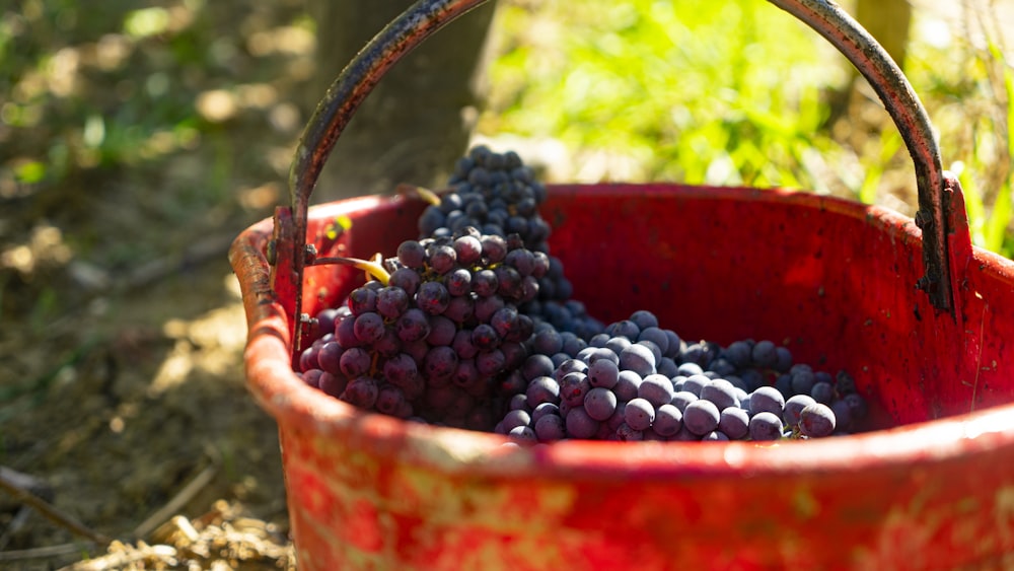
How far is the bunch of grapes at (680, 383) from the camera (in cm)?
118.2
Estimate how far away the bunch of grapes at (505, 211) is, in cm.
131.3
